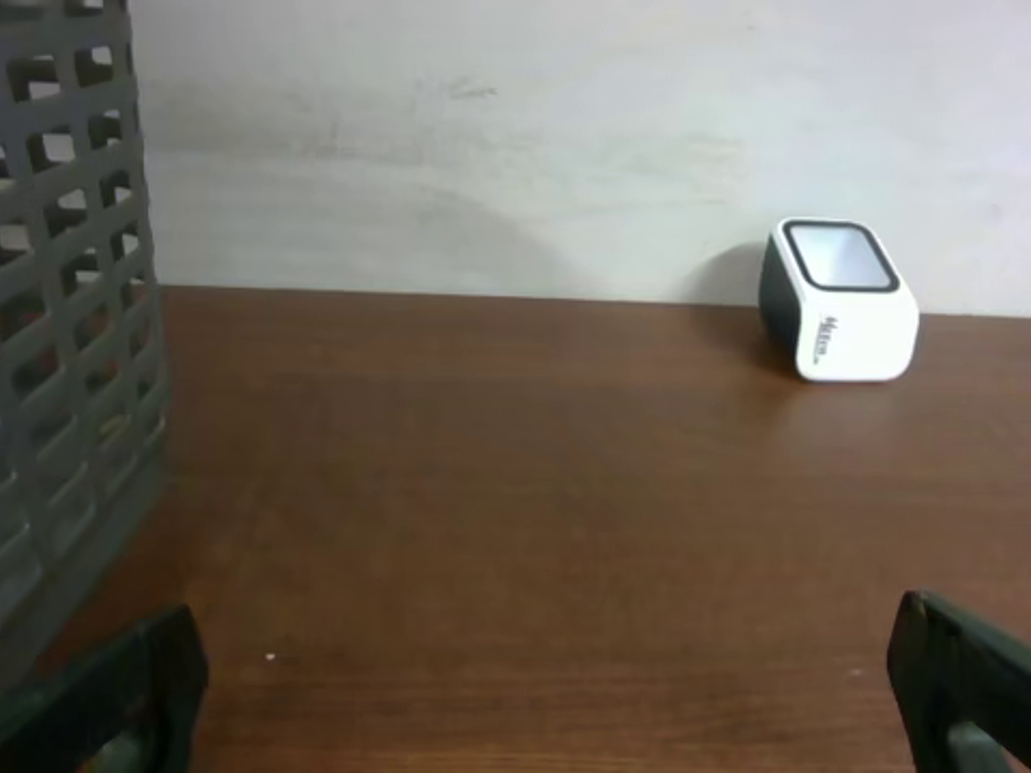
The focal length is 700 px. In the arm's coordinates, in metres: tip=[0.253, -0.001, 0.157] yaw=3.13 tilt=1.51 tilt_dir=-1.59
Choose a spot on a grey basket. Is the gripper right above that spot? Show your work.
Grey basket: at (13, 329)
Going straight down, the gripper lands: below the image
Error right in the image ≈ -0.191 m
Error up in the image ≈ 0.159 m
Image right, in the arm's axes = (cos(yaw), sin(yaw)) = (cos(3.13), sin(3.13)) = (-1.000, 0.012)
Image up, in the arm's axes = (-sin(yaw), cos(yaw)) = (-0.012, -1.000)
Move = error right × image right + error up × image up = -0.191 × (-1.000, 0.012) + 0.159 × (-0.012, -1.000) = (0.189, -0.161) m
Target = tip + move = (0.253, -0.001) + (0.189, -0.161) = (0.442, -0.162) m
Length of the move = √(0.189² + (-0.161)²) = 0.248 m
Lined up (within 0.02 m)? 0.248 ≥ 0.02, so no
